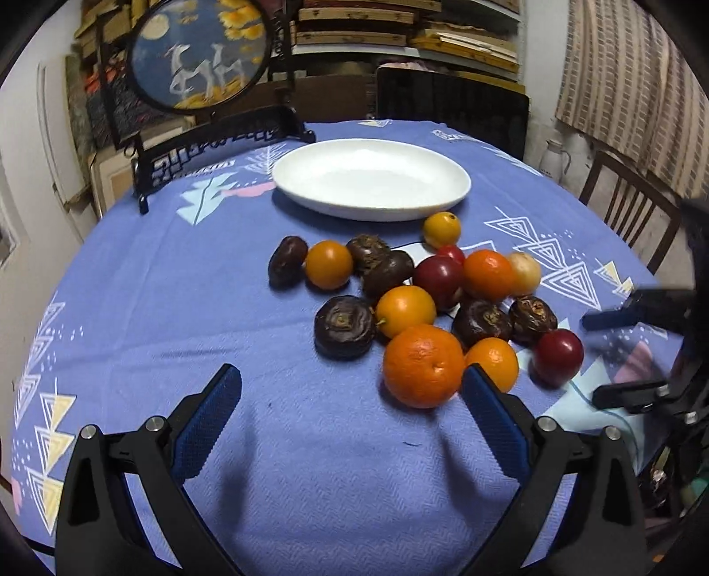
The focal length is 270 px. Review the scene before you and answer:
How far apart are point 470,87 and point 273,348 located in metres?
1.496

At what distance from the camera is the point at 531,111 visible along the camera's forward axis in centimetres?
111.0

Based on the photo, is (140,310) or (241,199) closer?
(140,310)

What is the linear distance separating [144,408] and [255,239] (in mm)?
191

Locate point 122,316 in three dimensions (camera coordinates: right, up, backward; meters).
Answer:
(-0.213, -0.023, -0.188)

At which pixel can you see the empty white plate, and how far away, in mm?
[371, 178], 357 mm

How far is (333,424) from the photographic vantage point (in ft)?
0.458

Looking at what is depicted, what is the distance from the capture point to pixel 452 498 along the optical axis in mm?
103

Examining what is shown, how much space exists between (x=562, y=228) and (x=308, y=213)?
35.0 centimetres

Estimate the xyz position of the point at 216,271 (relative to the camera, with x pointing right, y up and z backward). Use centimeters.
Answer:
(-12.5, 1.8, -23.1)

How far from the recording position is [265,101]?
0.975 metres

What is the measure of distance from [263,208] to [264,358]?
0.680 feet

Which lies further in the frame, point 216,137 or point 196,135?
point 216,137

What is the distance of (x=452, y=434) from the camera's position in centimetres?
13.1

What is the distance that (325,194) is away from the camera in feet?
1.038

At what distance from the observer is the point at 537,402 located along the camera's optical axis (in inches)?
5.39

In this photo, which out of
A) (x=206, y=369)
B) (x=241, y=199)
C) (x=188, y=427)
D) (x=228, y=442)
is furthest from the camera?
(x=241, y=199)

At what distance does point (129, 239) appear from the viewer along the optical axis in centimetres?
28.3
